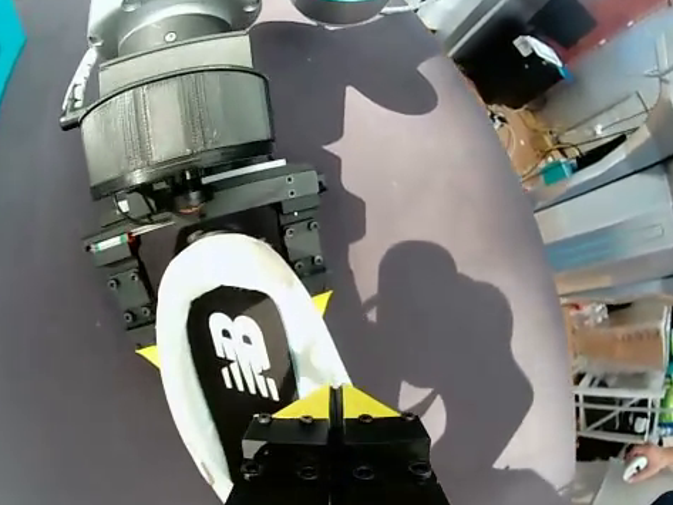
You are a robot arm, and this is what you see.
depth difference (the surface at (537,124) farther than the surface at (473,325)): 161 cm
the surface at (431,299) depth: 26 cm
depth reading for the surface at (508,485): 25 cm
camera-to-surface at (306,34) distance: 29 cm
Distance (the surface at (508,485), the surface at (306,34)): 62 cm
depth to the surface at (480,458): 24 cm
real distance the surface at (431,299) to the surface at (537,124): 248 cm
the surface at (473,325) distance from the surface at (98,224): 35 cm
